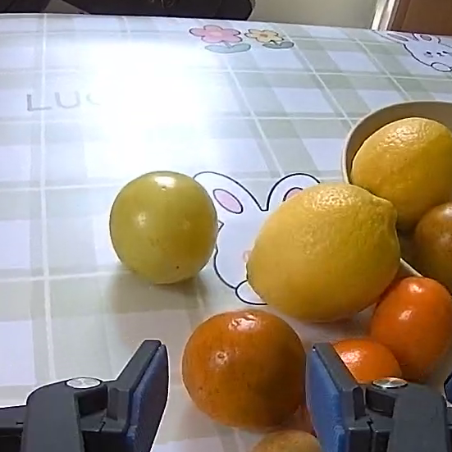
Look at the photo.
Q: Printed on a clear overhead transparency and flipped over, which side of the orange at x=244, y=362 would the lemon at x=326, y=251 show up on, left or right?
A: left
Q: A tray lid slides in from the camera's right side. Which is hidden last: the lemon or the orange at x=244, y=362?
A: the orange
